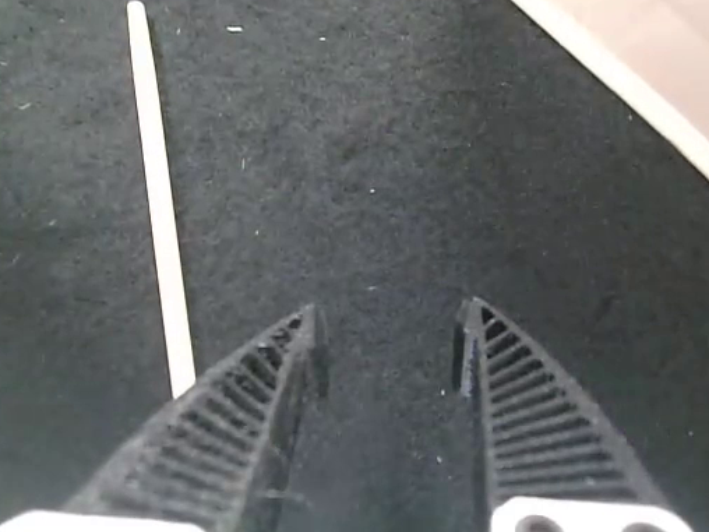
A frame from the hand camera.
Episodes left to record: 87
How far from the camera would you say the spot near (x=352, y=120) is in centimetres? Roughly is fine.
18 centimetres.

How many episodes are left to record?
87 episodes

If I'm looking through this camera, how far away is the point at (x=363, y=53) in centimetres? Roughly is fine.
19 centimetres.

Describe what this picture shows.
An open gripper with two dark ribbed fingers is over a black, felt-like surface with a thin pale stick on the left and a pale-edged, pinkish object in the top right corner.

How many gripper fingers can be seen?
Two

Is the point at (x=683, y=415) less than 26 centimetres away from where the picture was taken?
Yes.

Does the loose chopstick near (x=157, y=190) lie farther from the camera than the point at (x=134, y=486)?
Yes.

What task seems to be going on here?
The gripper may be about to pick up a thin pale stick, though it isn't holding anything yet.

